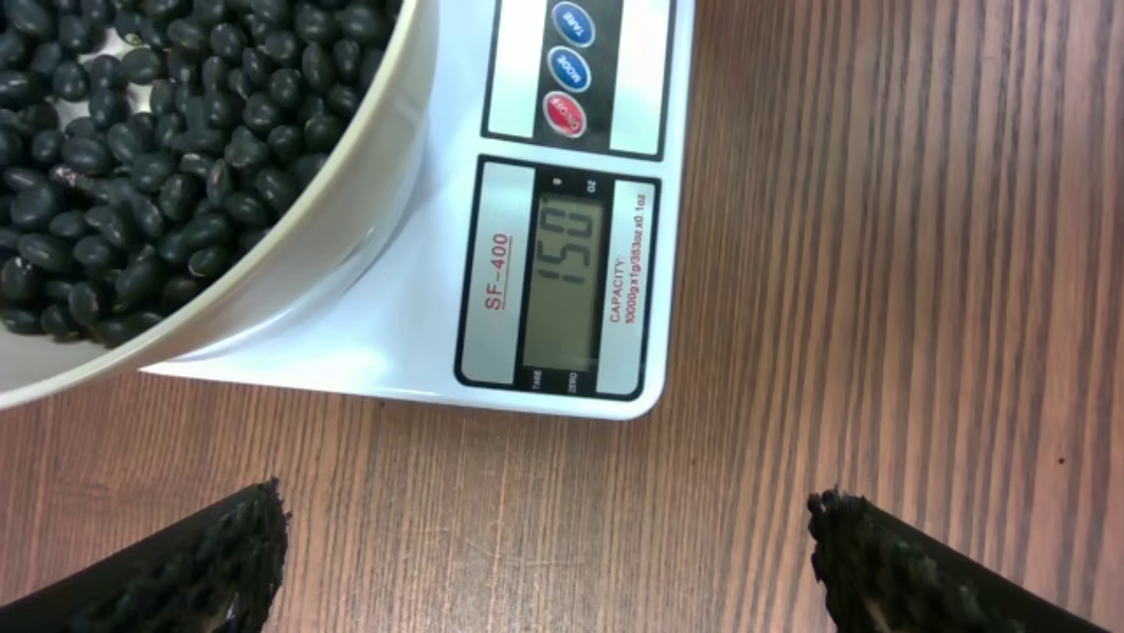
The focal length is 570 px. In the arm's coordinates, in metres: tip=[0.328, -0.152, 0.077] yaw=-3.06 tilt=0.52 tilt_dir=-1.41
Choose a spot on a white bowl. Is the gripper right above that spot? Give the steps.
White bowl: at (345, 213)
Going straight down, the gripper lands at: (573, 442)
Offset right in the picture ~ -0.038 m
Offset up in the picture ~ 0.052 m
Picture right, in the arm's axes = (cos(yaw), sin(yaw)) = (cos(-3.06), sin(-3.06)) = (-0.997, -0.082)
Picture up, in the arm's axes = (-sin(yaw), cos(yaw)) = (0.082, -0.997)
Move = offset right * picture right + offset up * picture up = -0.038 * (-0.997, -0.082) + 0.052 * (0.082, -0.997) = (0.042, -0.049) m
Goal = tip + move = (0.328, -0.152) + (0.042, -0.049) = (0.370, -0.201) m
Length of the move = sqrt(0.042**2 + (-0.049)**2) = 0.065 m
Lined up (within 0.02 m)? 0.065 >= 0.02, so no
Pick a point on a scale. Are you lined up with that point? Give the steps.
Scale: at (504, 310)
Going straight down, the gripper lands at: (573, 442)
Offset right in the picture ~ -0.019 m
Offset up in the picture ~ 0.041 m
Picture right, in the arm's axes = (cos(yaw), sin(yaw)) = (cos(-3.06), sin(-3.06)) = (-0.997, -0.082)
Picture up, in the arm's axes = (-sin(yaw), cos(yaw)) = (0.082, -0.997)
Move = offset right * picture right + offset up * picture up = -0.019 * (-0.997, -0.082) + 0.041 * (0.082, -0.997) = (0.022, -0.039) m
Goal = tip + move = (0.328, -0.152) + (0.022, -0.039) = (0.350, -0.191) m
Length of the move = sqrt(0.022**2 + (-0.039)**2) = 0.045 m
Lined up (within 0.02 m)? 0.045 >= 0.02, so no
